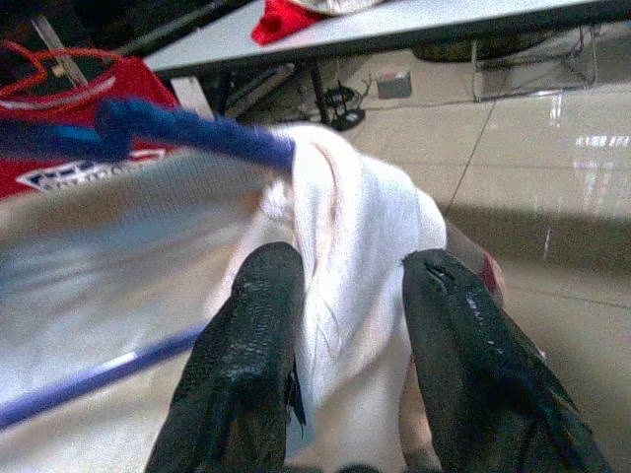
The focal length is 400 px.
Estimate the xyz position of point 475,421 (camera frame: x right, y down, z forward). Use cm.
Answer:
(2.4, 2.9, 6.3)

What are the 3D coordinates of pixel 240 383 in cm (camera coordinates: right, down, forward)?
(-1.2, 2.2, 5.9)

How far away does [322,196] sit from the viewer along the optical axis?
10.0cm

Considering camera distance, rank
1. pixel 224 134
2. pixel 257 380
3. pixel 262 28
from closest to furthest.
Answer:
1. pixel 257 380
2. pixel 224 134
3. pixel 262 28

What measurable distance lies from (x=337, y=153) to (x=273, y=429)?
64 millimetres

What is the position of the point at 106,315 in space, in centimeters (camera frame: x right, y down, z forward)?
(-6.5, 2.5, 12.3)

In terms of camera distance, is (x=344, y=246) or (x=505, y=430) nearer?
(x=505, y=430)

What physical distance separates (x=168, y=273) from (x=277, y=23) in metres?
0.688

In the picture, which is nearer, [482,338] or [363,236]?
[482,338]

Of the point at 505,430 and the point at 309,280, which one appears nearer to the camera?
the point at 505,430

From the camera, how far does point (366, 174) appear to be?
0.328 feet

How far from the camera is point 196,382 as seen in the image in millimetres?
61

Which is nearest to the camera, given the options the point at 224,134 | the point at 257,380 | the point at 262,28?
the point at 257,380

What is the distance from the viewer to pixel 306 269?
95 millimetres

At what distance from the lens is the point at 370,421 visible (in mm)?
107

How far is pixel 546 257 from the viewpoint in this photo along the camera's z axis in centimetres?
91.9

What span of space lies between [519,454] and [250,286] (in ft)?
0.166

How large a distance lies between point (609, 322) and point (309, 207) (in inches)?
38.19

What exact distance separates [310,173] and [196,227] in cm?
3.7

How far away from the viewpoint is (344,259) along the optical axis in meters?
0.095

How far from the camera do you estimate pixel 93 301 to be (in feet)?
0.391

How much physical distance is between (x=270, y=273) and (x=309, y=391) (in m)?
0.030

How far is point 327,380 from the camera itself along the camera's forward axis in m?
0.094
